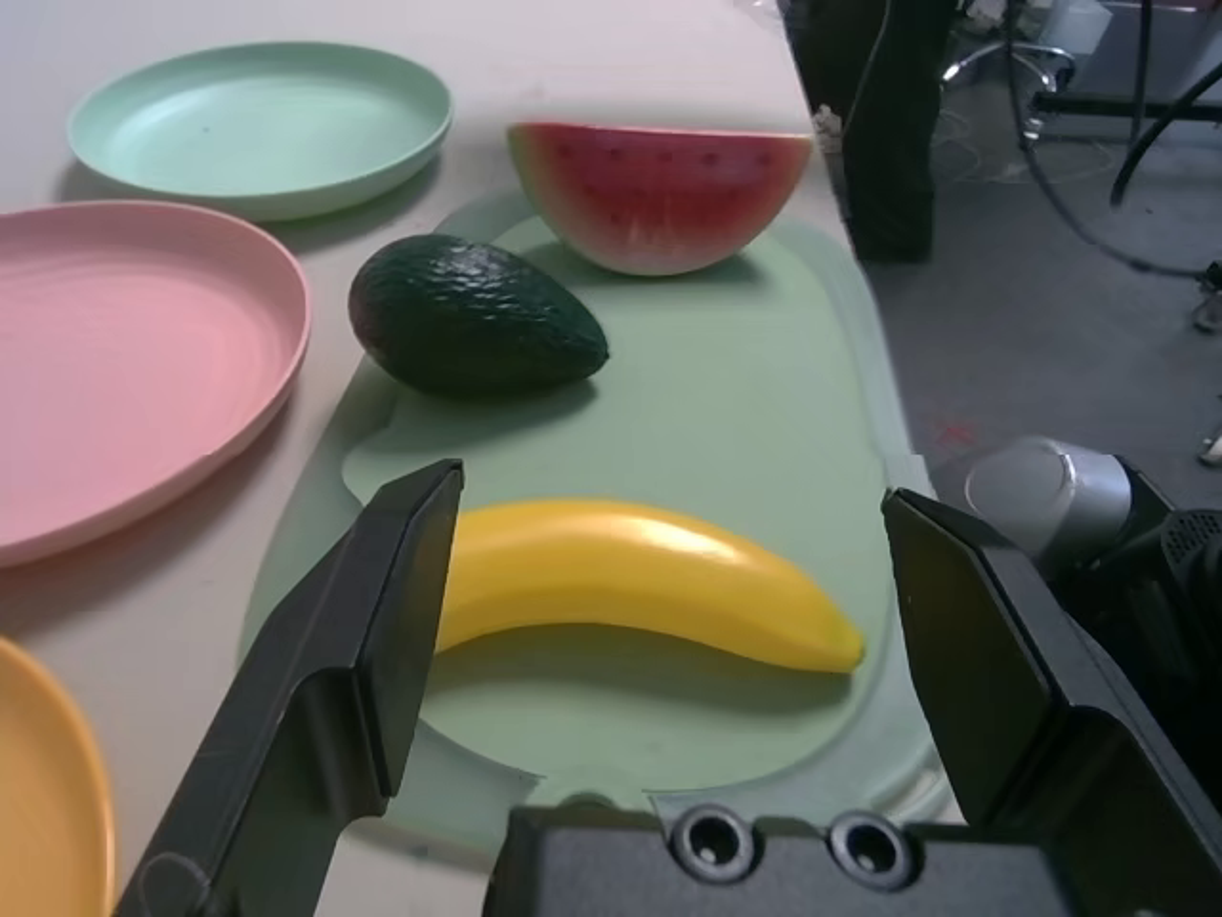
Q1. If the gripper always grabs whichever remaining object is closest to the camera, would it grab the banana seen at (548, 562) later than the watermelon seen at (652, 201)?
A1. no

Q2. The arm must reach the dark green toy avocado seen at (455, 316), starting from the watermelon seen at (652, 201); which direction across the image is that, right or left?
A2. left

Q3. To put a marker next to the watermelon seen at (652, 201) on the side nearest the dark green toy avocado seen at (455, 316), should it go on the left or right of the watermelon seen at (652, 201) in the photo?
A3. left

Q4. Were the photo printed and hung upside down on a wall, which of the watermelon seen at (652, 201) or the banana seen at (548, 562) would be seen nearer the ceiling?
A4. the banana

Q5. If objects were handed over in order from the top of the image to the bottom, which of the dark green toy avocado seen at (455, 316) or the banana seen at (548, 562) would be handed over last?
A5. the banana

